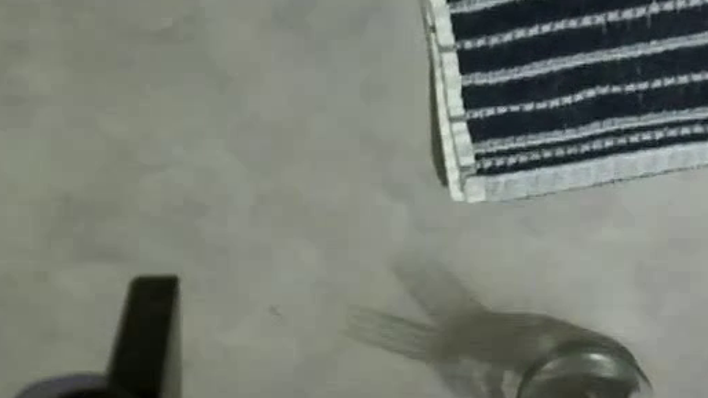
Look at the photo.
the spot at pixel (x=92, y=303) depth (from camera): 59.3 centimeters
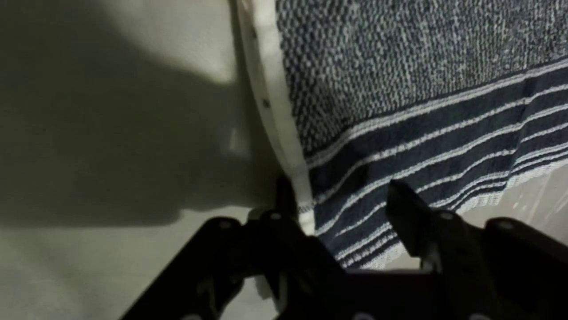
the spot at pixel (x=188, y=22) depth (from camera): 10.9 centimeters
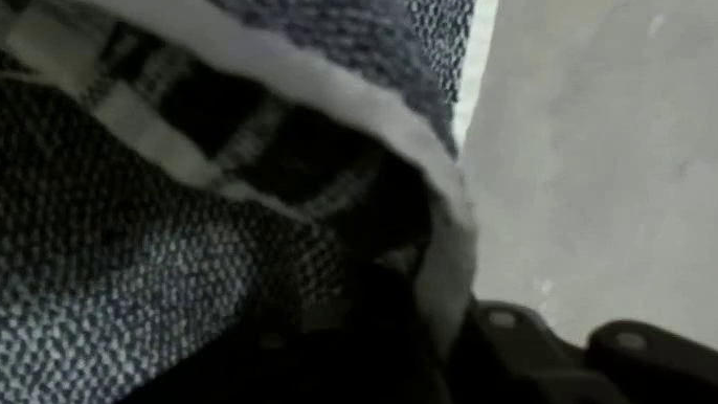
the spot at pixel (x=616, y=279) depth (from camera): 33.8 centimeters
